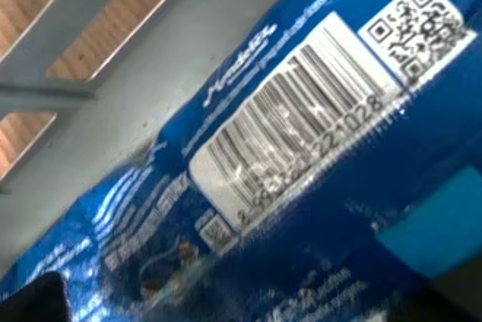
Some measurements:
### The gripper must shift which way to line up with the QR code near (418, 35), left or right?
Right.

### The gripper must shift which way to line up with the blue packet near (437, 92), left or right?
Right.

